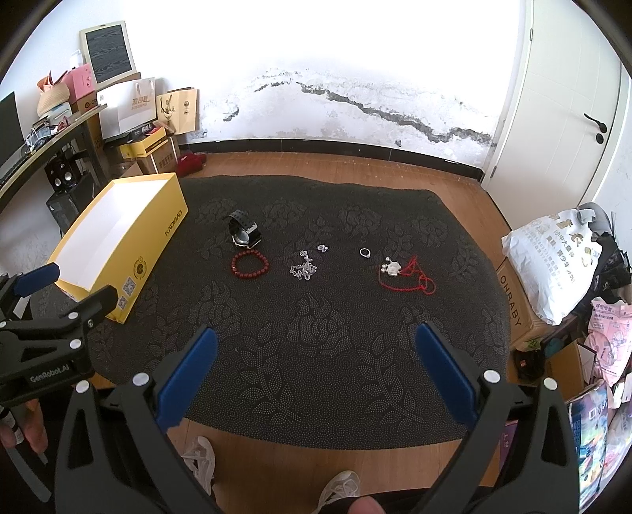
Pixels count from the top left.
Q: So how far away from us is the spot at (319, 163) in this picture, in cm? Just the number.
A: 155.3
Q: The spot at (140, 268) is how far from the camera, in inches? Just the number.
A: 13.7
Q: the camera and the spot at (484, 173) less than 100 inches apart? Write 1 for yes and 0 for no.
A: 1
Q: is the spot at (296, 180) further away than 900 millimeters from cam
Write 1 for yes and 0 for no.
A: 0
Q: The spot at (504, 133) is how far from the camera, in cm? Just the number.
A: 115.8
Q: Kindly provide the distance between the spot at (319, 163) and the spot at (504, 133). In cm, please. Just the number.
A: 138.3
